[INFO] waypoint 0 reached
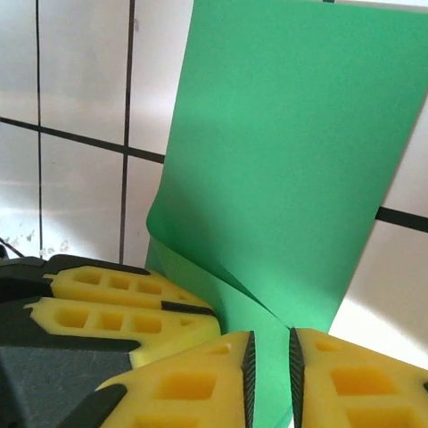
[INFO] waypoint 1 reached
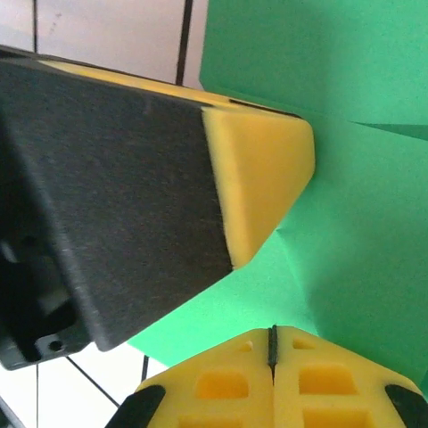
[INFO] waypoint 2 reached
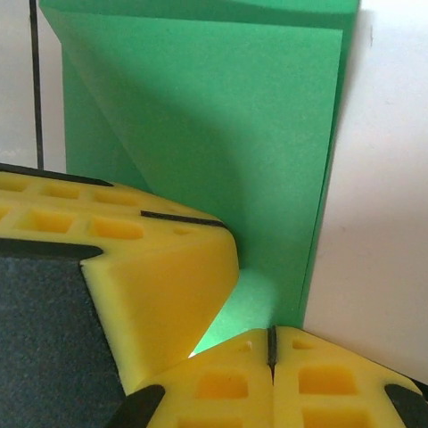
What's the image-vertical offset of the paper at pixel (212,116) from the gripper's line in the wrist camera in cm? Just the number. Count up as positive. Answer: 5.6
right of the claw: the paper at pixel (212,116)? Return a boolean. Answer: False
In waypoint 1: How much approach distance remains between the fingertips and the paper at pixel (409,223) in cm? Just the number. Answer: 1.2
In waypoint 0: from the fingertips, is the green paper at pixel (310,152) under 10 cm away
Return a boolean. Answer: True
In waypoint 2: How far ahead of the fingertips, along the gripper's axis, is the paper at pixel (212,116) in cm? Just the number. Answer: 1.9
